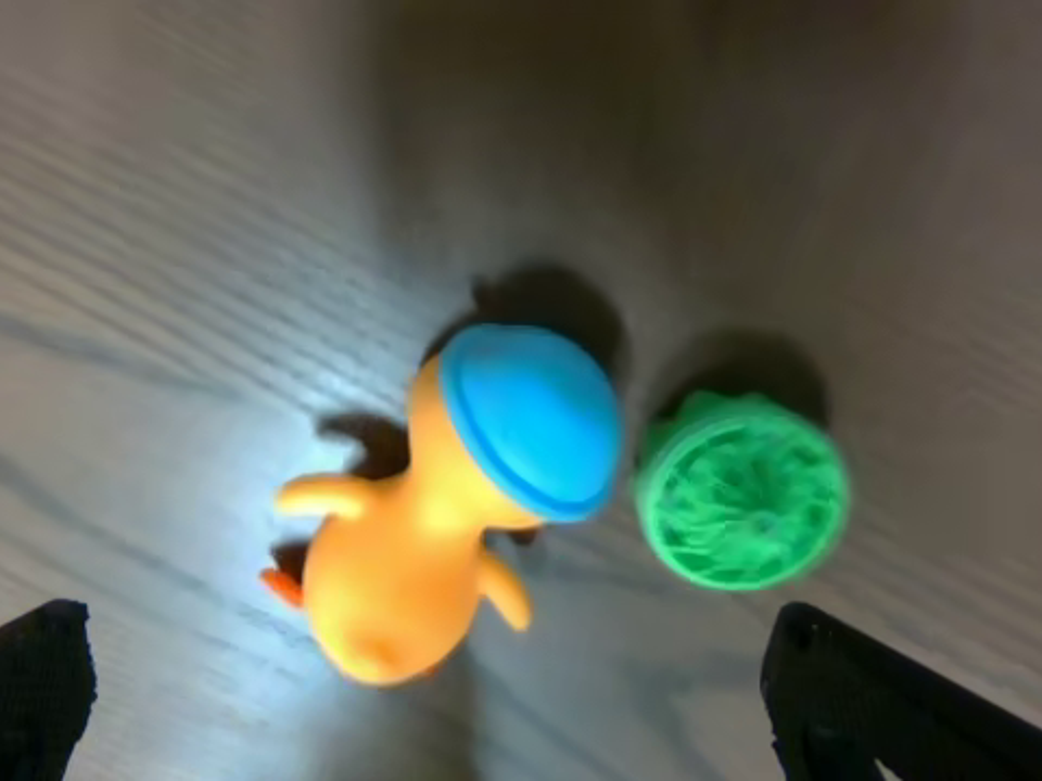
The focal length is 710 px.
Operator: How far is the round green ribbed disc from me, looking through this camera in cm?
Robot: roughly 18.2 centimetres
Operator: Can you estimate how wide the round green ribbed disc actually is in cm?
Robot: roughly 5.3 centimetres
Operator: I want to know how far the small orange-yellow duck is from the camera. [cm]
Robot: roughly 15.8 centimetres
